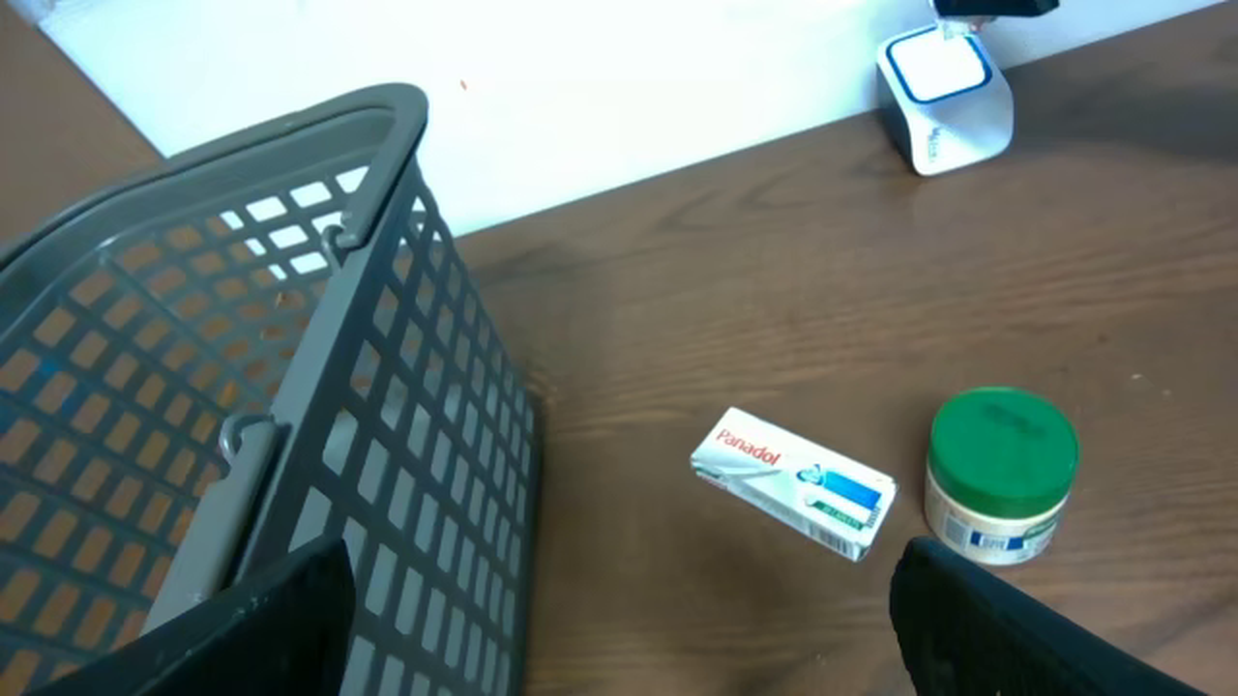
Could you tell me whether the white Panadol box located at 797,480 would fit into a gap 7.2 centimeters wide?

Yep

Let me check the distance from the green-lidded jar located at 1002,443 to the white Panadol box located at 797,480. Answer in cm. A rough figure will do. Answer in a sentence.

Between the green-lidded jar located at 1002,443 and the white Panadol box located at 797,480, the distance is 12 centimeters.

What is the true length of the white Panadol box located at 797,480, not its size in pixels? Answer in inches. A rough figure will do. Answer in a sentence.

Along its longest axis, the white Panadol box located at 797,480 measures 5 inches.

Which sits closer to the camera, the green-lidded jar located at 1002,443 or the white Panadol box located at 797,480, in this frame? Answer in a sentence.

Looking at the green-lidded jar located at 1002,443 and the white Panadol box located at 797,480, what sits nearer the lens is the green-lidded jar.

